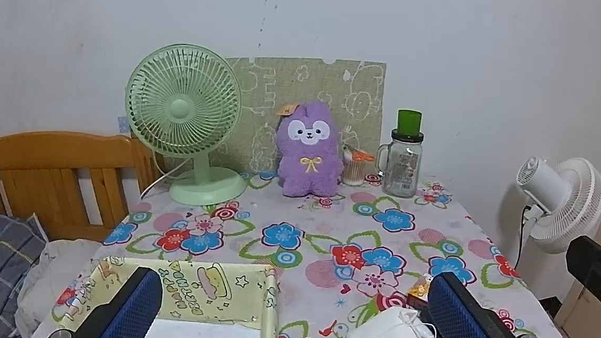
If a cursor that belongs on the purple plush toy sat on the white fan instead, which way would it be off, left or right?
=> right
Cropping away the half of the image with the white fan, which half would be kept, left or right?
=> left
